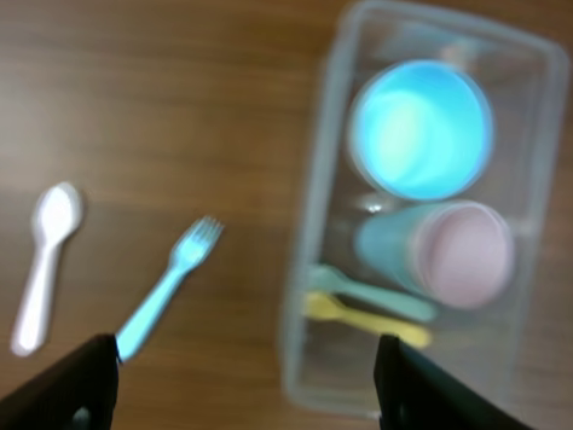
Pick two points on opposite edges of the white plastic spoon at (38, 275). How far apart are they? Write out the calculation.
True size: about 16.6 cm
Opposite edges: (15, 353), (67, 183)
Size in the image = sqrt((67 - 15)^2 + (353 - 183)^2) = 178 px
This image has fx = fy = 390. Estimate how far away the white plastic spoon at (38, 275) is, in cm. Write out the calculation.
Depth = focal length * true size / size in the image = 390 * 16.6 / 178 = 36.4 cm
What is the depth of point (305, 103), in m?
0.39
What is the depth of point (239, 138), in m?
0.38
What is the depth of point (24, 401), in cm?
6.2
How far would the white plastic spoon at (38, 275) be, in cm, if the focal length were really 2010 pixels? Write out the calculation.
Depth = focal length * true size / size in the image = 2010 * 16.6 / 178 = 187.4 cm
